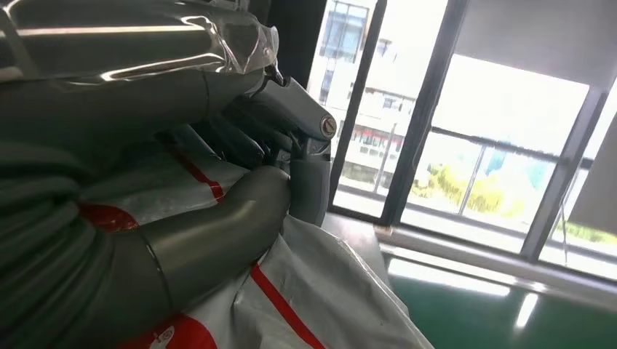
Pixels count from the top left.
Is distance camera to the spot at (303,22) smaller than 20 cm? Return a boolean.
False
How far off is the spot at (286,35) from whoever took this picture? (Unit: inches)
11.6 in
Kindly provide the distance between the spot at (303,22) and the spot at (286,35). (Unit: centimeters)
2.0 cm
